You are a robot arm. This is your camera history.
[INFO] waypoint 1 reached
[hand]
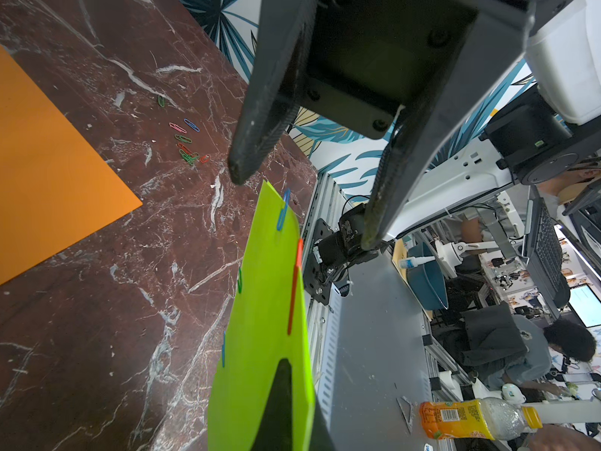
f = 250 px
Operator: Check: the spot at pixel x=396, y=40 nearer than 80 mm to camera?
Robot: No
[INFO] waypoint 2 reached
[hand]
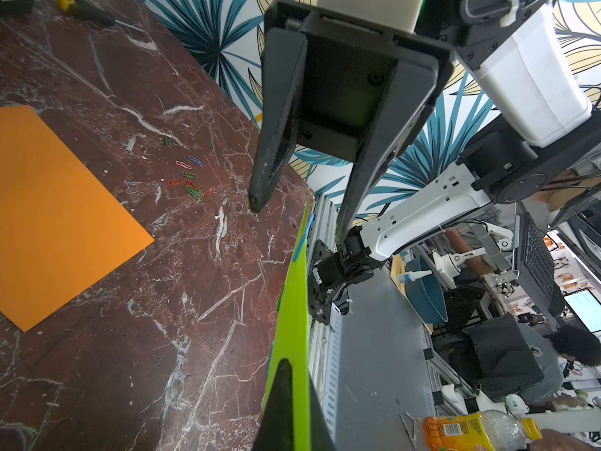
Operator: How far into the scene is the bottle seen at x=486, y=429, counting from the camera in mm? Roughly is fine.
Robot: 514 mm
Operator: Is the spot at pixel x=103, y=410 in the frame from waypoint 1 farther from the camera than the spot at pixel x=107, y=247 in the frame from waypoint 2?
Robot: No
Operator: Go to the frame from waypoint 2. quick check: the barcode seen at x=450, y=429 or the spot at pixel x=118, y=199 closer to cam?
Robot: The spot at pixel x=118, y=199
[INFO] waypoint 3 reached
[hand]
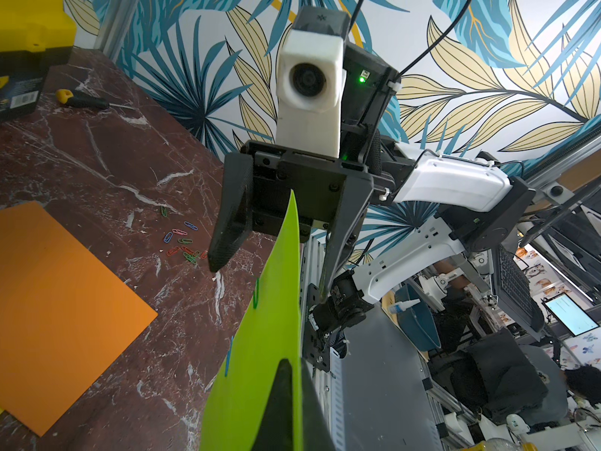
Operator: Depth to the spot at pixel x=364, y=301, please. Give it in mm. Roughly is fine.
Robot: 505 mm
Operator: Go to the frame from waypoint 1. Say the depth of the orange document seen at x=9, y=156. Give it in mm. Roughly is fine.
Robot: 229 mm
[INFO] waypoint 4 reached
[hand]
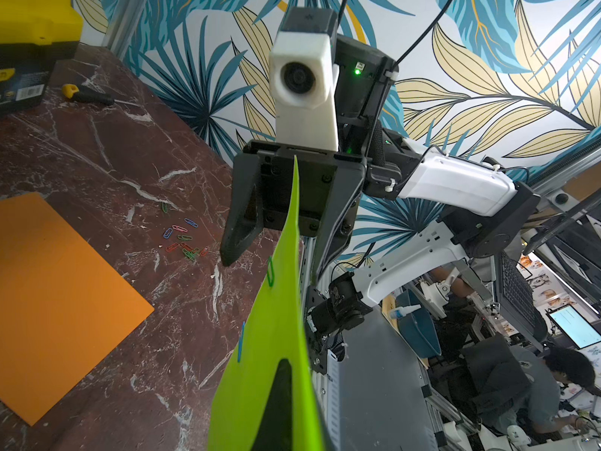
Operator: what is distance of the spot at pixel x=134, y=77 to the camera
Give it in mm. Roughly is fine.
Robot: 630 mm
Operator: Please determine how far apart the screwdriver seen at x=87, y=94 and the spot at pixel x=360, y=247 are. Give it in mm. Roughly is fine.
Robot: 782 mm
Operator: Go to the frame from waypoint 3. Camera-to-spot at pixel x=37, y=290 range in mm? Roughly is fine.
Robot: 270 mm
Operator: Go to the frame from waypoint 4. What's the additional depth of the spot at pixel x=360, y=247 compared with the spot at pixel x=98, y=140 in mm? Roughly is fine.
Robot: 424 mm
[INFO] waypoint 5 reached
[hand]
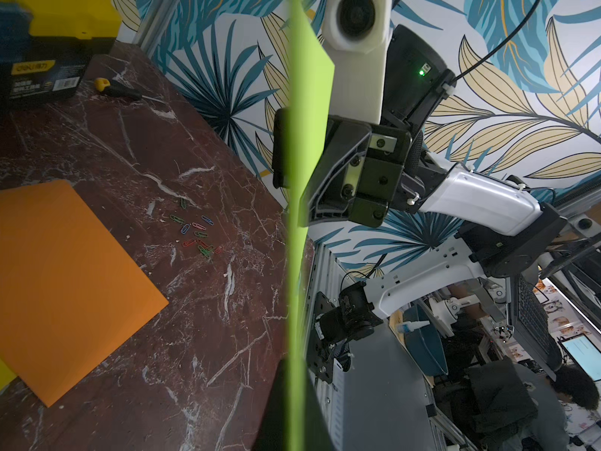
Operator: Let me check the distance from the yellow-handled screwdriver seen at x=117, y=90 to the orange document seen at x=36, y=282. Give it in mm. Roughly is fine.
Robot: 372 mm
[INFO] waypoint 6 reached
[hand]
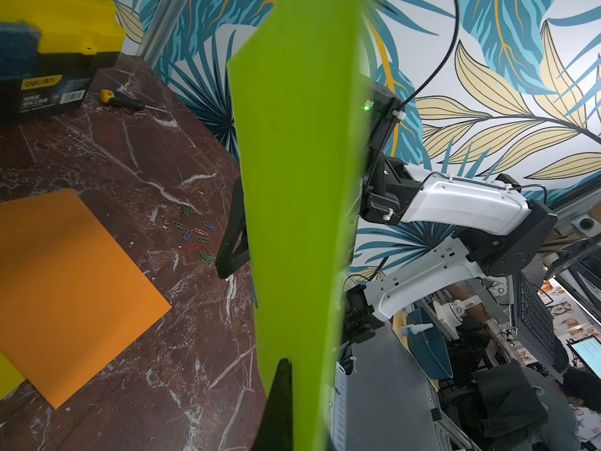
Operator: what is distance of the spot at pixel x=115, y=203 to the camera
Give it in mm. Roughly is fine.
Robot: 383 mm
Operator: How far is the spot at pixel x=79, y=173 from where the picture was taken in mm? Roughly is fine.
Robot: 364 mm
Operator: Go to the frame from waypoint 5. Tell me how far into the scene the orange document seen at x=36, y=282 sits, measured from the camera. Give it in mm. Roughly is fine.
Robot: 256 mm
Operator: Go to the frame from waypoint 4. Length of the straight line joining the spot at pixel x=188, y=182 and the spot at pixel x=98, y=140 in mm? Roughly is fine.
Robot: 170 mm
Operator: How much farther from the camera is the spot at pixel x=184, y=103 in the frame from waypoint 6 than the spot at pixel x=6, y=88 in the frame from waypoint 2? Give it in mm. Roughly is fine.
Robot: 446 mm
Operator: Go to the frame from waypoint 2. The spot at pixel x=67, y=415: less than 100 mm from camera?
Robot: No
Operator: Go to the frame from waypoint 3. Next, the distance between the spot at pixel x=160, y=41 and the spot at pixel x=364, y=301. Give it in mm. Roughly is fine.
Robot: 762 mm
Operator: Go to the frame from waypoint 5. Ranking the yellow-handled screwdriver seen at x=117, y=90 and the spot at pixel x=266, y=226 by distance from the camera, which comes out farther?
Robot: The spot at pixel x=266, y=226
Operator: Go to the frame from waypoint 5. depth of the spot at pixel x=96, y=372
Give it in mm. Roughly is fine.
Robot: 257 mm
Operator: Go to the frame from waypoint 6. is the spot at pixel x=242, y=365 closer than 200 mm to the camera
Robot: No
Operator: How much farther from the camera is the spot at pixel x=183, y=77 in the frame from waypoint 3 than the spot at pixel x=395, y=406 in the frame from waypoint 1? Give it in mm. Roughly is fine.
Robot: 132 mm
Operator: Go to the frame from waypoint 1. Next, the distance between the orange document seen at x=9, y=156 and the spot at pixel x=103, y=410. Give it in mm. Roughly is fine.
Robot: 237 mm
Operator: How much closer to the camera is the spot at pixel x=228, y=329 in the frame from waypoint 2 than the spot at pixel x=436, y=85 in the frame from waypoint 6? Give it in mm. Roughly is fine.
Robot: 251 mm
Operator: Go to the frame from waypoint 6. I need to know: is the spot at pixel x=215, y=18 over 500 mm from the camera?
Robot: Yes
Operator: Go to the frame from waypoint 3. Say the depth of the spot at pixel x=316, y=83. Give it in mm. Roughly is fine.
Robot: 147 mm
